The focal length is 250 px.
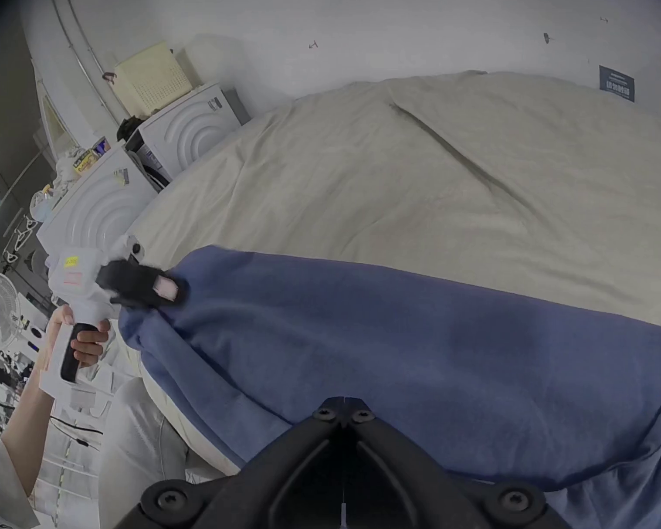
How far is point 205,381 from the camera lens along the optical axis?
0.548ft

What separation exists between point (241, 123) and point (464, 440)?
5.769 feet

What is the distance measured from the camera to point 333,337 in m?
0.159

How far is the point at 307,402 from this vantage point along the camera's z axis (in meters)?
0.137

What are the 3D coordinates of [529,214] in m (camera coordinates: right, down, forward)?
(0.170, -0.049, 0.167)

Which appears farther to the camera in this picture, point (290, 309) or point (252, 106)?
point (252, 106)

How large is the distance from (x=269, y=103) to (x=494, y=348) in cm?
158.0

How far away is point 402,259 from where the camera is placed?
189mm

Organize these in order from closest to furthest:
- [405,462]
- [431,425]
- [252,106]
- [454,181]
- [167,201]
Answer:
[405,462] → [431,425] → [454,181] → [167,201] → [252,106]

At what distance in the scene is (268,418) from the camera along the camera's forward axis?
13.6 centimetres

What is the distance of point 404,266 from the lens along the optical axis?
184mm

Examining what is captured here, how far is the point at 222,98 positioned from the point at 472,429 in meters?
1.657

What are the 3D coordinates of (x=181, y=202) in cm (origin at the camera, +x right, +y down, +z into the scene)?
(-38.2, -16.8, 55.9)

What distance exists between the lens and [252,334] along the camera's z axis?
187 mm

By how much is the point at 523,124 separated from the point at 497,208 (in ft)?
0.767

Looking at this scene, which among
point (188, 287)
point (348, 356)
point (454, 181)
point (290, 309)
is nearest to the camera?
point (348, 356)

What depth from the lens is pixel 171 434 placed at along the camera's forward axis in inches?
9.25

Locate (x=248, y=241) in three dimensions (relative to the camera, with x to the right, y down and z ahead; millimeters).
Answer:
(-99, -29, 287)

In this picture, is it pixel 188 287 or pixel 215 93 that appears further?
pixel 215 93

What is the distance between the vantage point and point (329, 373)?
5.68 inches

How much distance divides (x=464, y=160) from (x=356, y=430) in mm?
284

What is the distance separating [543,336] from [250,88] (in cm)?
167.7

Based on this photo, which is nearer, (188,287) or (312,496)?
(312,496)
